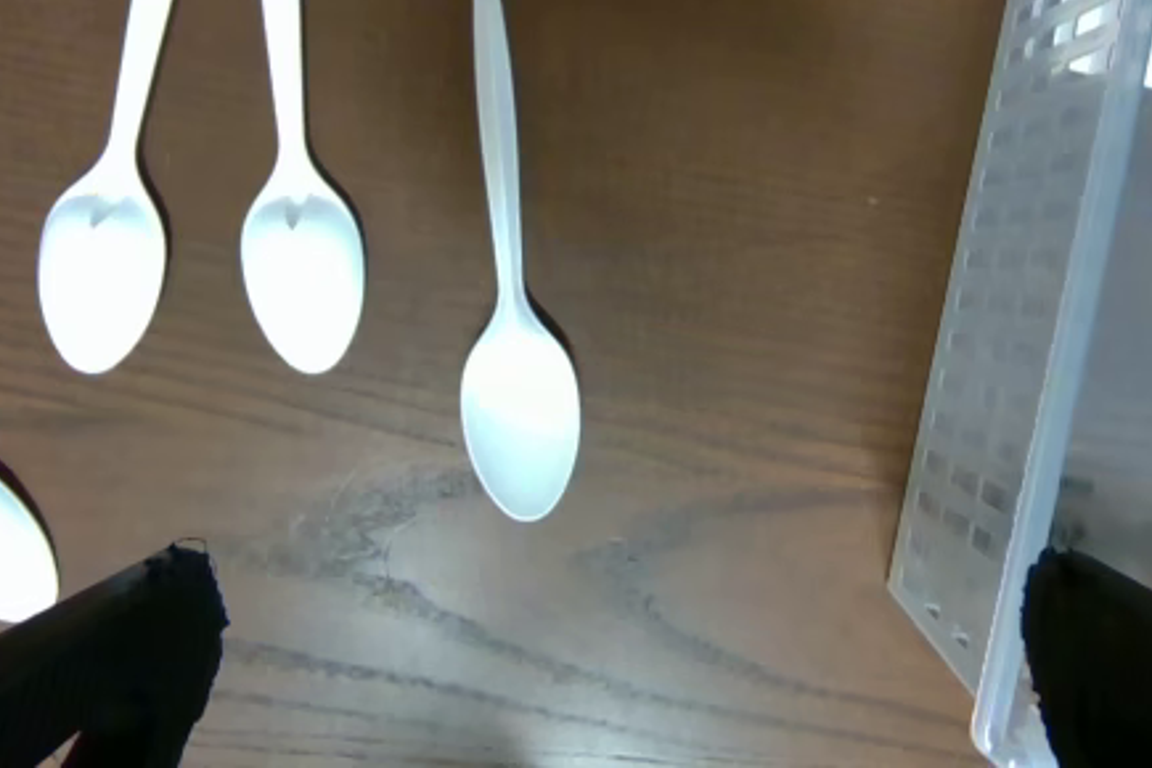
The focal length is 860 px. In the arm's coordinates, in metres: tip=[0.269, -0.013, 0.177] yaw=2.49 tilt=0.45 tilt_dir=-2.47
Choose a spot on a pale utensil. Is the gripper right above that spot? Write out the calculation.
Pale utensil: at (520, 409)
Where the gripper would land: (543, 385)
Error right in the image ≈ -0.007 m
Error up in the image ≈ -0.008 m
Image right, in the arm's axes = (cos(yaw), sin(yaw)) = (cos(2.49), sin(2.49)) = (-0.795, 0.606)
Image up, in the arm's axes = (-sin(yaw), cos(yaw)) = (-0.606, -0.795)
Move = error right × image right + error up × image up = -0.007 × (-0.795, 0.606) + (-0.008) × (-0.606, -0.795) = (0.010, 0.002) m
New position = tip + move = (0.269, -0.013) + (0.010, 0.002) = (0.279, -0.011) m
Distance to move = √(0.010² + 0.002²) = 0.010 m
Lined up (within 0.02 m)? 0.010 < 0.02, so yes
